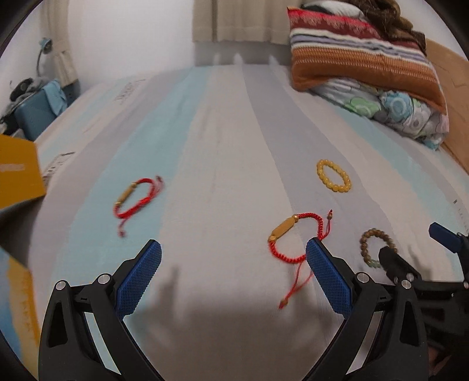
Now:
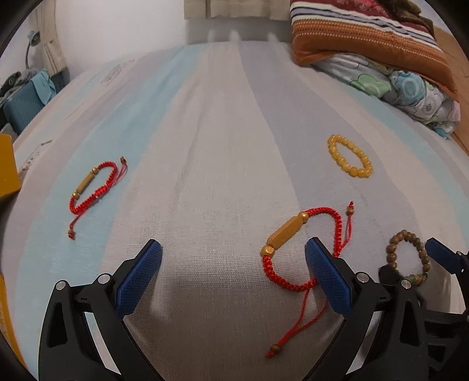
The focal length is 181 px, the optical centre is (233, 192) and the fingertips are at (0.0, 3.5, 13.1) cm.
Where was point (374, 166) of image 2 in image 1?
[353, 183]
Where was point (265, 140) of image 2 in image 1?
[268, 165]
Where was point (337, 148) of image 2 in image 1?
[324, 170]
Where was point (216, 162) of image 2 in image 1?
[234, 181]
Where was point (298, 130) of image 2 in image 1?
[294, 156]
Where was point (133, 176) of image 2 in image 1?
[170, 190]
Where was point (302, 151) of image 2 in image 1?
[296, 174]
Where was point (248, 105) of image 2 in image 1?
[254, 134]
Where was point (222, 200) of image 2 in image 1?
[240, 207]
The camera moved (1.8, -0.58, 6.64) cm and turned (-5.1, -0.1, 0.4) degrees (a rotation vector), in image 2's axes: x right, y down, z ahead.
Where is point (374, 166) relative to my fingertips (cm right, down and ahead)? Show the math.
In image 1: (353, 183)
Lens distortion: too large to triangulate
Estimated depth: about 16.9 cm
Right of the camera: about 17.1 cm
Down from the camera: about -3.2 cm
Offset = (right, down, depth) - fingertips = (17.1, -3.2, 16.9) - (0.0, 3.5, 13.1) = (17.1, -6.7, 3.8) cm
Between the fingers? no
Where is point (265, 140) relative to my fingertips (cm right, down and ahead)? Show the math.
In image 1: (268, 165)
Lens distortion: small
Corrected for the turn = (268, 165) rotated by (5.1, 0.1, -0.4) degrees = (269, 148)
Shift in y = 148 - 140 = 8 px, too small to triangulate
Estimated depth: about 19.1 cm
Right of the camera: about 3.5 cm
Down from the camera: about -5.7 cm
Offset = (right, down, depth) - fingertips = (3.5, -5.7, 19.1) - (0.0, 3.5, 13.1) = (3.5, -9.2, 6.0) cm
Between the fingers? no
